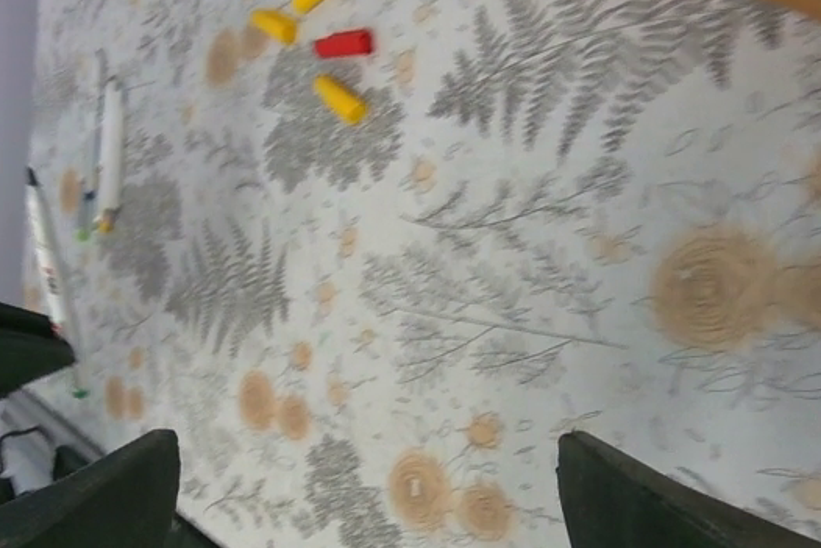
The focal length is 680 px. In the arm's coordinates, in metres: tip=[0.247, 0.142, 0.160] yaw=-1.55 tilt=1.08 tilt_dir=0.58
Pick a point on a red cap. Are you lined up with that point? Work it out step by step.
Red cap: at (353, 42)
Where the gripper would land, going straight down: (662, 389)
Error right in the image ≈ -0.164 m
Error up in the image ≈ 0.178 m
Image right, in the arm's axes = (cos(yaw), sin(yaw)) = (cos(-1.55), sin(-1.55)) = (0.021, -1.000)
Image up, in the arm's axes = (-sin(yaw), cos(yaw)) = (1.000, 0.021)
Move = error right * image right + error up * image up = -0.164 * (0.021, -1.000) + 0.178 * (1.000, 0.021) = (0.175, 0.168) m
Goal = tip + move = (0.247, 0.142) + (0.175, 0.168) = (0.422, 0.310) m
Distance to move = sqrt(0.175^2 + 0.168^2) = 0.243 m
Lined up (within 0.02 m)? 0.243 >= 0.02, so no
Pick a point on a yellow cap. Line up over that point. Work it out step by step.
Yellow cap: at (348, 106)
Where the gripper would land, going straight down: (662, 389)
Error right in the image ≈ -0.167 m
Error up in the image ≈ 0.145 m
Image right, in the arm's axes = (cos(yaw), sin(yaw)) = (cos(-1.55), sin(-1.55)) = (0.021, -1.000)
Image up, in the arm's axes = (-sin(yaw), cos(yaw)) = (1.000, 0.021)
Move = error right * image right + error up * image up = -0.167 * (0.021, -1.000) + 0.145 * (1.000, 0.021) = (0.141, 0.170) m
Goal = tip + move = (0.247, 0.142) + (0.141, 0.170) = (0.388, 0.312) m
Distance to move = sqrt(0.141^2 + 0.170^2) = 0.221 m
Lined up before moving (within 0.02 m)? 0.221 >= 0.02, so no
